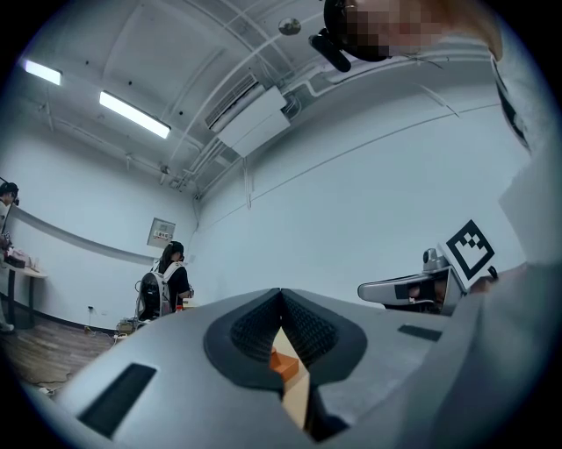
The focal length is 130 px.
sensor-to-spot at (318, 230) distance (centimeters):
109
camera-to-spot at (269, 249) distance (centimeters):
133
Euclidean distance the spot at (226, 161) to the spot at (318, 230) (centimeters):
217
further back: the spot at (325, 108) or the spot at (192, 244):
spot at (192, 244)
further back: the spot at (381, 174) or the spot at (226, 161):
spot at (226, 161)
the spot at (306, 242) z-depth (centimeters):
112
